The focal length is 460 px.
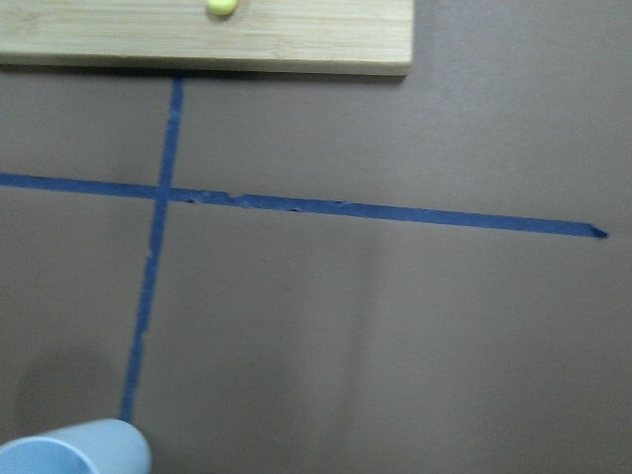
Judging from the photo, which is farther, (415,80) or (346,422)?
(415,80)

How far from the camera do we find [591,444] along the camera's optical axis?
304 millimetres

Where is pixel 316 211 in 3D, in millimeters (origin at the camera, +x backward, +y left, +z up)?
(-330, 1, 17)

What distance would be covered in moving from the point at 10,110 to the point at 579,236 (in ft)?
1.413

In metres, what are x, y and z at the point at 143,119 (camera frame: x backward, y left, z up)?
(-0.342, 0.130, 0.087)

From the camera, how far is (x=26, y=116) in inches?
13.57

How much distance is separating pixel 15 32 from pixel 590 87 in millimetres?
430

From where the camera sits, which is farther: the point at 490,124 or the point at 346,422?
the point at 490,124

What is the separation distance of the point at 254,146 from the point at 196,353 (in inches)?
6.05

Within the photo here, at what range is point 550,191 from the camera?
1.077ft

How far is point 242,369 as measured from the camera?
315 millimetres

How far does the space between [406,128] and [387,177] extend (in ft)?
0.130

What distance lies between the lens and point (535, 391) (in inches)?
12.20

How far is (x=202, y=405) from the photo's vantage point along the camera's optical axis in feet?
1.026

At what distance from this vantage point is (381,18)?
337 millimetres

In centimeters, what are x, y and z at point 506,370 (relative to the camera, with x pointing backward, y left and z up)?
(-31.2, -12.9, -9.3)

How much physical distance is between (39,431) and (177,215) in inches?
6.86

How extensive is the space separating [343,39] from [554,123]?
167 mm

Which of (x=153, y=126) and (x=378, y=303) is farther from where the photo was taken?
(x=153, y=126)

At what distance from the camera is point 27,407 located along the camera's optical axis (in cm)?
31.4

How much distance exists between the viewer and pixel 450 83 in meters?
0.342
